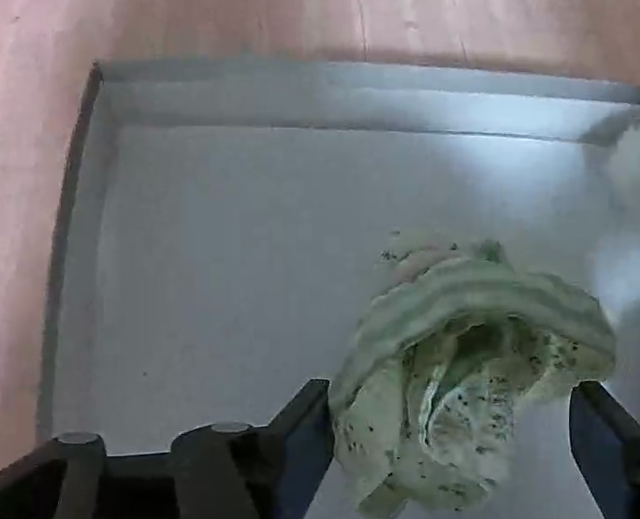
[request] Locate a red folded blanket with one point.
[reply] I can't answer that: there isn't a red folded blanket in the photo.
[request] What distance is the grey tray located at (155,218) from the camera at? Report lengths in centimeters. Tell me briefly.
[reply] It's 23.1 centimeters away.
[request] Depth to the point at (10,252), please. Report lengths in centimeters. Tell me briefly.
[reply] I'd estimate 22.2 centimeters.
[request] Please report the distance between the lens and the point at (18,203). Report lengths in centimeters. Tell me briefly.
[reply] It's roughly 23.0 centimeters from the lens.
